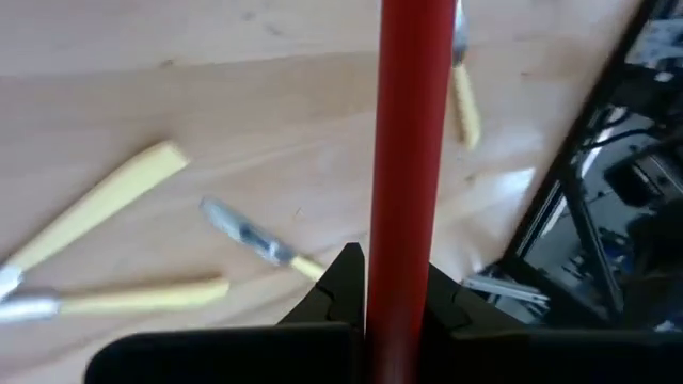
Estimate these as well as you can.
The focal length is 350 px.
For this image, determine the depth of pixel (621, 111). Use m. Looks like 0.480 m.
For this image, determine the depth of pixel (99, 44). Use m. Looks like 0.158 m.
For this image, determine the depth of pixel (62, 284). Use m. Looks like 0.211 m.
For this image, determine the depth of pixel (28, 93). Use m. Looks like 0.153 m.
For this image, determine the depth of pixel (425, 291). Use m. Looks like 0.066 m.
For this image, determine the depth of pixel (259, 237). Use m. Looks like 0.281 m.
